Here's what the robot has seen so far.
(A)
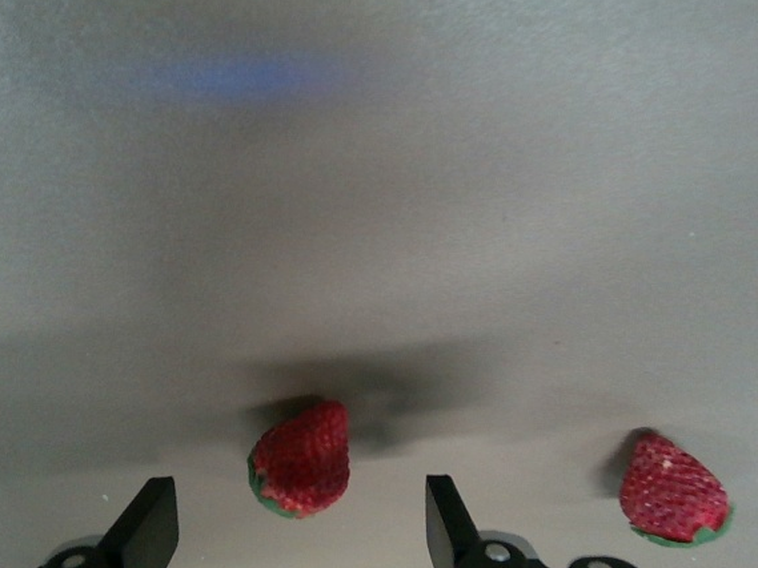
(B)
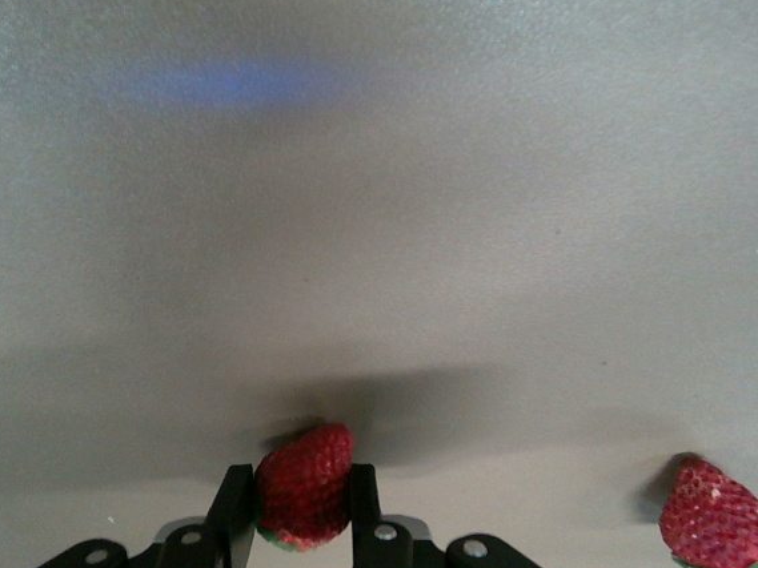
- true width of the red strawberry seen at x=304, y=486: 3 centimeters.
